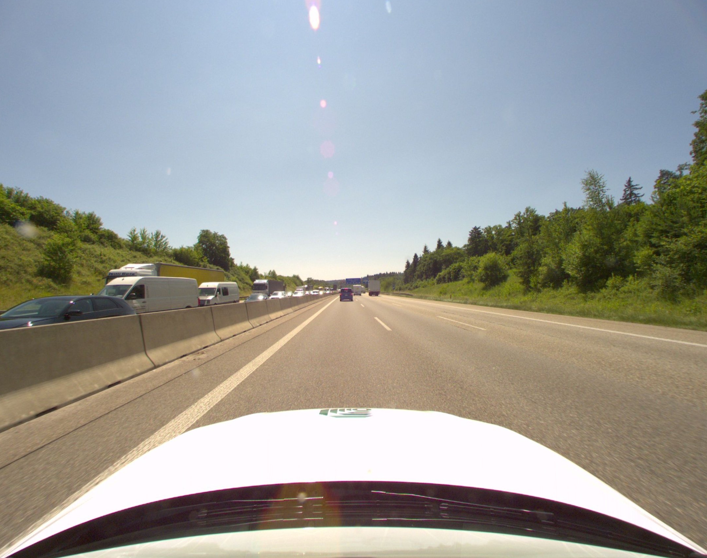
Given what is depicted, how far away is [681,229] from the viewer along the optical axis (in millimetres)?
17901

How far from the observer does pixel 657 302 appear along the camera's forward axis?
16.9 meters

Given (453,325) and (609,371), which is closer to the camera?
(609,371)

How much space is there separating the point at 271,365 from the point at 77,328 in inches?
128

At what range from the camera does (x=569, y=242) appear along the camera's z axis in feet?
90.1

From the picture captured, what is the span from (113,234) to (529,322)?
5995cm

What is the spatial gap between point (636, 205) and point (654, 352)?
95.0 ft

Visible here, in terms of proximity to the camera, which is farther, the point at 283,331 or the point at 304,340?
the point at 283,331

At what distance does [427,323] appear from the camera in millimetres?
13982

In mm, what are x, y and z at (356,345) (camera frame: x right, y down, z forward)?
(51, 1823, 8791)

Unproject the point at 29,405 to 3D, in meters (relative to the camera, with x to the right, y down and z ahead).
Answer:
(-4.11, 1.58, 3.82)

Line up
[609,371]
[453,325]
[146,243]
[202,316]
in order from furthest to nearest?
[146,243] > [453,325] > [202,316] > [609,371]

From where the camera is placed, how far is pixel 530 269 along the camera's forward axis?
30.9 metres

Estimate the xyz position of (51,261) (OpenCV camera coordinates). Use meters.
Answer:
(-30.60, -1.70, 30.96)

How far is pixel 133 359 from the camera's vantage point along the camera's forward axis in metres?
5.93

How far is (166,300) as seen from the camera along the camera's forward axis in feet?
56.7

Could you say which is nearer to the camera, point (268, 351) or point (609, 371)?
point (609, 371)

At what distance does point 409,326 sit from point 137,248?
58.2 meters

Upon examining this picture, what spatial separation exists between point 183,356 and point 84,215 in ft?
189

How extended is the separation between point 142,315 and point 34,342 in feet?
7.67

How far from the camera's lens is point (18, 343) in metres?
3.90

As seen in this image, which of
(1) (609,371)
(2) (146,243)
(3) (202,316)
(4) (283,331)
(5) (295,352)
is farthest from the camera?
(2) (146,243)

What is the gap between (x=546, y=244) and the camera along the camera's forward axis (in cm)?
3194
